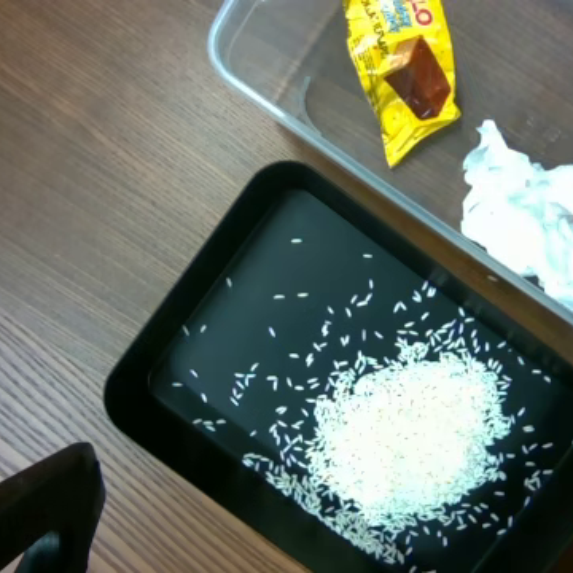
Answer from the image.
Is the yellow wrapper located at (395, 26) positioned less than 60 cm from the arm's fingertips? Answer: Yes
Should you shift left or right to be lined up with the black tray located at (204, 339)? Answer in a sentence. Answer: Compared with the jaws, the black tray located at (204, 339) is off to the left.
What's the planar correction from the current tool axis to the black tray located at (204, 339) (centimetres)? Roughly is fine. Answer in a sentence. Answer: Aligning the claw with the black tray located at (204, 339) in the tool frame takes 10 cm left and 11 cm down.
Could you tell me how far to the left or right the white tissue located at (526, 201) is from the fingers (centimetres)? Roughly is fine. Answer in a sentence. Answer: To line the gripper up with the white tissue located at (526, 201), it needs to move 10 cm right.
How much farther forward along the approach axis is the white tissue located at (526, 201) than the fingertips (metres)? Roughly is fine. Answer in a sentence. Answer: The gripper's remaining advance to be level with the white tissue located at (526, 201) is 0.22 m.
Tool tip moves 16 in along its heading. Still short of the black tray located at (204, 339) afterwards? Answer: No
